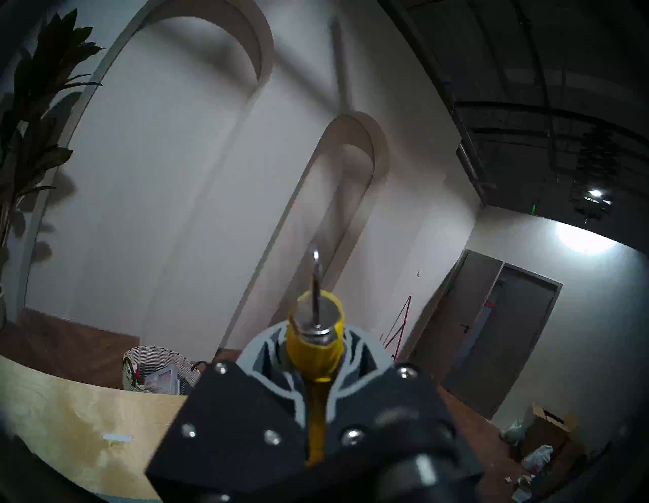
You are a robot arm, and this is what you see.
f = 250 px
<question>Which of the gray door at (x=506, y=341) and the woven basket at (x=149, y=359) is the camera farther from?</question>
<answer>the gray door</answer>
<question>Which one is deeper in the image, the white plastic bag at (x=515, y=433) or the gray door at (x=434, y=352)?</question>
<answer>the gray door</answer>
